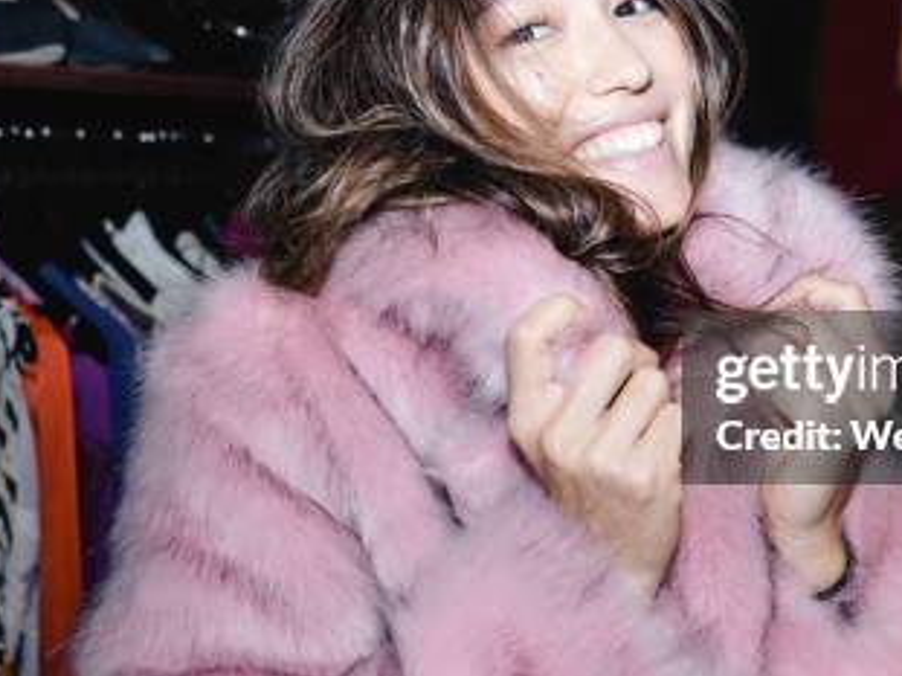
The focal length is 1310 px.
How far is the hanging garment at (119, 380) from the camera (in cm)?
143.2
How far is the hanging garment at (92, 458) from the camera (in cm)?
139.6
